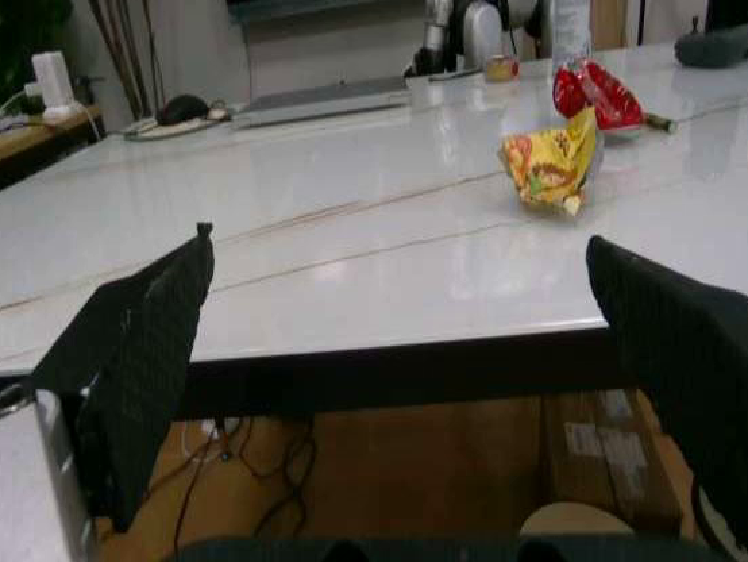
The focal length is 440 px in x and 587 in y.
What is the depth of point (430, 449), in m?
1.247
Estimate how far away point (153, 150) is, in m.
0.728
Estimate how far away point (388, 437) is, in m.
1.293
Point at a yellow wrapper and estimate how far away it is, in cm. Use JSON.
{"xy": [548, 162], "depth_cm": 35.2}
